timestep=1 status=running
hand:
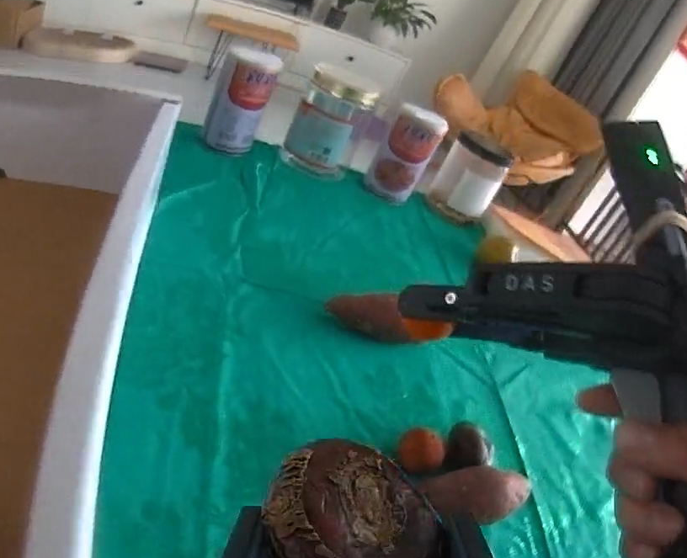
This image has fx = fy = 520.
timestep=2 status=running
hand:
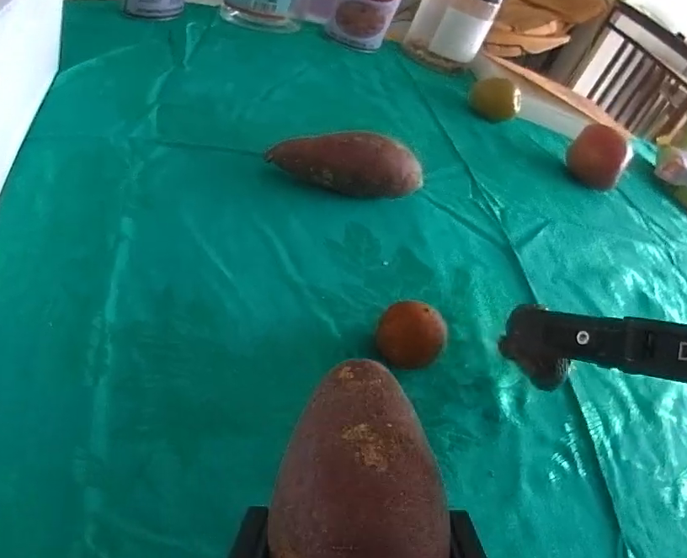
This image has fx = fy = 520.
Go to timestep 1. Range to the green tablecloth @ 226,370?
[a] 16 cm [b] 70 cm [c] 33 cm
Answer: c
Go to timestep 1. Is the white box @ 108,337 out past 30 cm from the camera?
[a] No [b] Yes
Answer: a
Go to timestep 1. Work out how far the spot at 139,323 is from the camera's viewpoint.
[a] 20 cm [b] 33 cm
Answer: b
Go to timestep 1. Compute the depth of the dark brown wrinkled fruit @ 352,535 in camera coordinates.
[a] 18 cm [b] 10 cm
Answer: b
